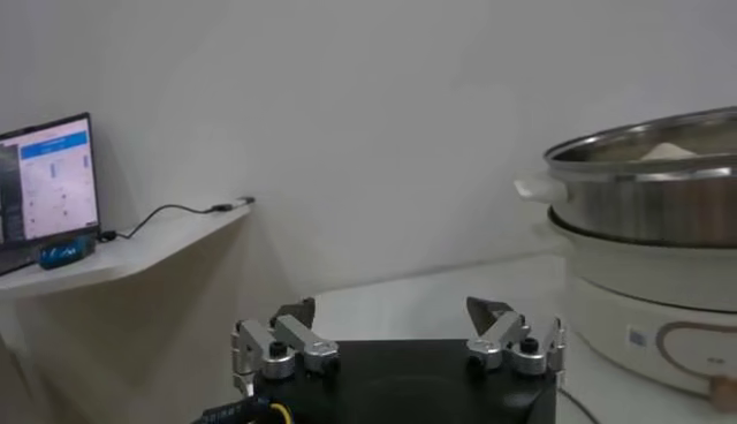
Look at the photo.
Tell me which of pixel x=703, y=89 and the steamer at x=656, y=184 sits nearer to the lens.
steamer at x=656, y=184

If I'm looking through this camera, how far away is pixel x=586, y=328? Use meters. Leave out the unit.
0.415

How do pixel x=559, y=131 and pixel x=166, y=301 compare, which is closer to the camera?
pixel x=559, y=131

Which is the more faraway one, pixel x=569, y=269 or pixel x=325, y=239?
pixel x=325, y=239

